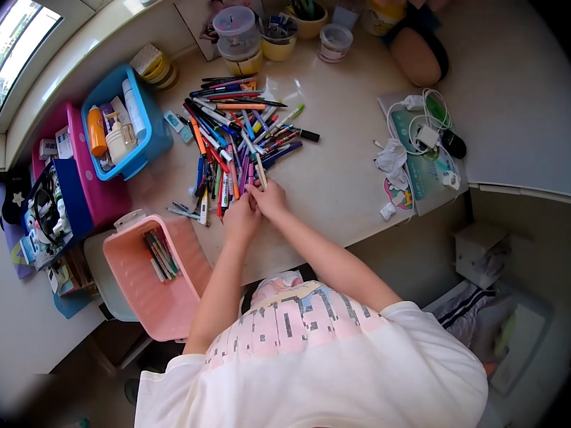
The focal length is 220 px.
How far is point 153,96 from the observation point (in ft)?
1.562

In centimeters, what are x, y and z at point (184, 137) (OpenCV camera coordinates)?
(-26.5, -20.6, 51.3)

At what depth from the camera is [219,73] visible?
1.633 ft

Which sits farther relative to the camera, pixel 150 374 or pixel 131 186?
pixel 131 186

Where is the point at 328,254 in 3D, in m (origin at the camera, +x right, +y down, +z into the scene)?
(0.076, 0.072, 0.381)

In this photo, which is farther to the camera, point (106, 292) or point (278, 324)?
point (106, 292)

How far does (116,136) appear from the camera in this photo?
38.8 centimetres

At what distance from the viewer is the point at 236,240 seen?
44.1 centimetres

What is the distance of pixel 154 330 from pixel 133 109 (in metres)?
0.564

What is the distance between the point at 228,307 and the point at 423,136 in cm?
64.8

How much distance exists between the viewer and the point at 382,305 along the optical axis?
0.297 metres

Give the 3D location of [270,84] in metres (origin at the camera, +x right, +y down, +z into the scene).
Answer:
(-0.088, -0.865, 1.278)

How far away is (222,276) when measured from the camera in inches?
15.82

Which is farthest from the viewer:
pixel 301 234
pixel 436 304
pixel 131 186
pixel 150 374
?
pixel 436 304

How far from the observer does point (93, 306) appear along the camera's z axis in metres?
0.592

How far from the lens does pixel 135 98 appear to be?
0.369m

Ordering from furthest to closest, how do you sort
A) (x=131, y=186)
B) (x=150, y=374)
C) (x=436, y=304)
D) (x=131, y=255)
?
(x=436, y=304) → (x=131, y=186) → (x=131, y=255) → (x=150, y=374)

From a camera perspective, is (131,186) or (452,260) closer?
(131,186)

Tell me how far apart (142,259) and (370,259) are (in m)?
1.438

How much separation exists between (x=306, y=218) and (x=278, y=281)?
0.590ft

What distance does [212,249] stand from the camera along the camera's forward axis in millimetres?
580

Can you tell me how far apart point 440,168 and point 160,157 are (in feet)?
2.732

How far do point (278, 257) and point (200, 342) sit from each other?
0.331m
